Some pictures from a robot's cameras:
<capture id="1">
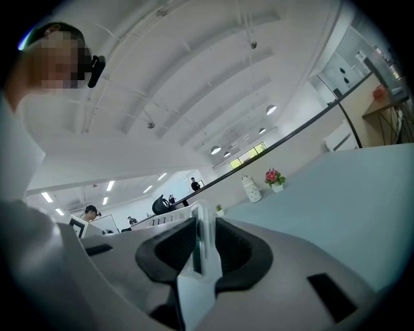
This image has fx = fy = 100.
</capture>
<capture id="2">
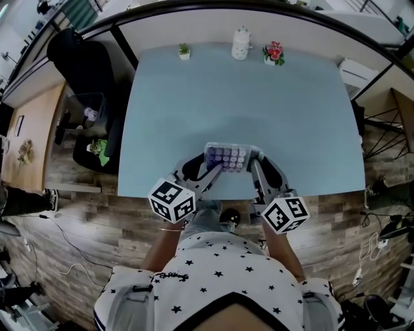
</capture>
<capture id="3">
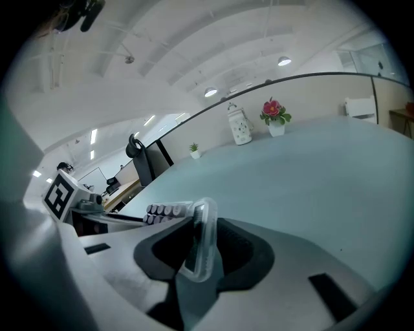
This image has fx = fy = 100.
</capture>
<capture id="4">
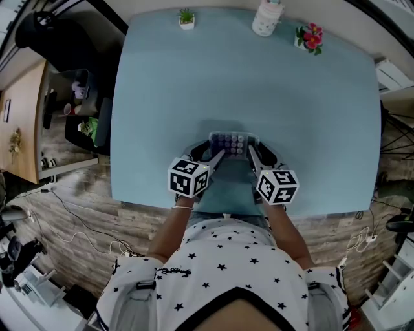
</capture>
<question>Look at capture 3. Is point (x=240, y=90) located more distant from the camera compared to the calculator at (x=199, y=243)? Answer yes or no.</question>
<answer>Yes</answer>
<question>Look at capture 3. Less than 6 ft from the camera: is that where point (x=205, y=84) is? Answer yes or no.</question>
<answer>No</answer>
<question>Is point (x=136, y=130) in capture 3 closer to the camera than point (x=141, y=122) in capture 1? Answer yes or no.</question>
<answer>No</answer>
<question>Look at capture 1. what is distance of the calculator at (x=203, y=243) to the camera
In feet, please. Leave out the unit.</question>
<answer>0.3</answer>
